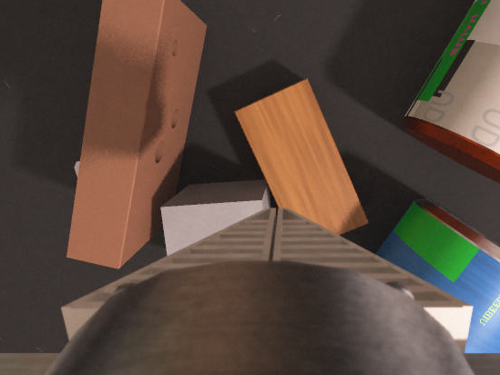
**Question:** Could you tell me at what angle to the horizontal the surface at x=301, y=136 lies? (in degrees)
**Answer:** 0

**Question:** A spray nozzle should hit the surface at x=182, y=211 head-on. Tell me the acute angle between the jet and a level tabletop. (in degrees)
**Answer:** 90

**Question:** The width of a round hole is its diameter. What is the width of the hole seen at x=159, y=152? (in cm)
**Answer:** 1.1

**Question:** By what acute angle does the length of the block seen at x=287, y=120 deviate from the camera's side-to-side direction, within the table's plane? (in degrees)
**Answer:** 65

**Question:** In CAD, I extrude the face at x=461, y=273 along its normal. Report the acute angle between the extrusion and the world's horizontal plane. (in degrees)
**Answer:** 61

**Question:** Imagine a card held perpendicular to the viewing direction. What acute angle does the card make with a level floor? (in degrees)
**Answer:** 15

